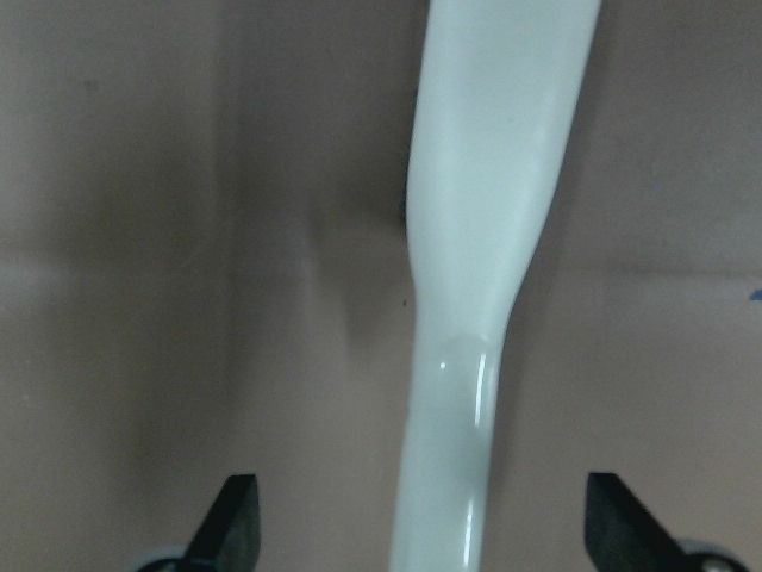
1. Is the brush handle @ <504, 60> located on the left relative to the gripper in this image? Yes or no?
no
